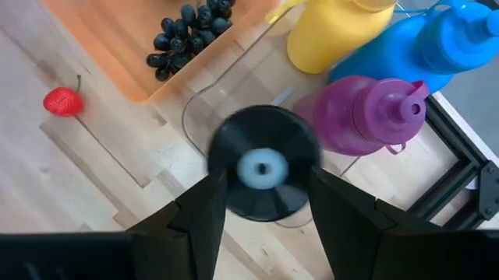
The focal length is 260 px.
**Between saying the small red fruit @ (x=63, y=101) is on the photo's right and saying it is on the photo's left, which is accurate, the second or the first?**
The second

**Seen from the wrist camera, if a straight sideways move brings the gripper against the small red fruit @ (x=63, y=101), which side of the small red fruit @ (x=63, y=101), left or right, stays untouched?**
Left

